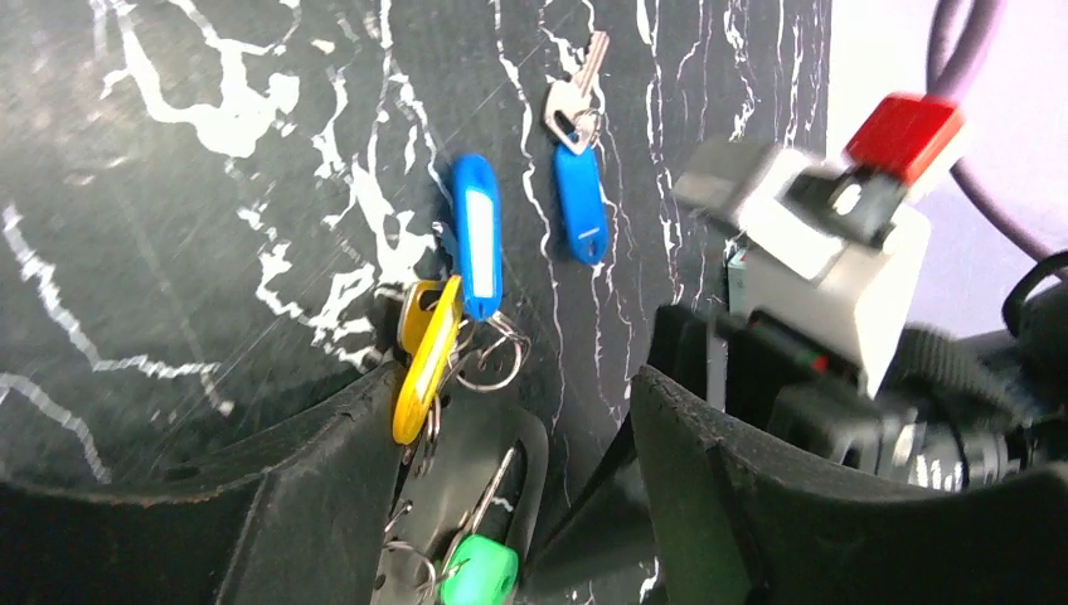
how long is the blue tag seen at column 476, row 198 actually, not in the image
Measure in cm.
The real-world length of the blue tag seen at column 476, row 198 comes to approximately 4.6 cm.

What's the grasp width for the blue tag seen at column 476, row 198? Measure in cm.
To fit around the blue tag seen at column 476, row 198, the fingers should spread 1.2 cm.

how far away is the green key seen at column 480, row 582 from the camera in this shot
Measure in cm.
The depth of the green key seen at column 480, row 582 is 17.7 cm.

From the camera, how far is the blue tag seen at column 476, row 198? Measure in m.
The blue tag seen at column 476, row 198 sits 0.149 m from the camera.

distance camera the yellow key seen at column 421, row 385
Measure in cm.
Measured from the camera, the yellow key seen at column 421, row 385 is 13.6 cm away.

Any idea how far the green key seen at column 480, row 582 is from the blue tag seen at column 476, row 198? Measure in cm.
The vector from the green key seen at column 480, row 582 to the blue tag seen at column 476, row 198 has a length of 12.3 cm.

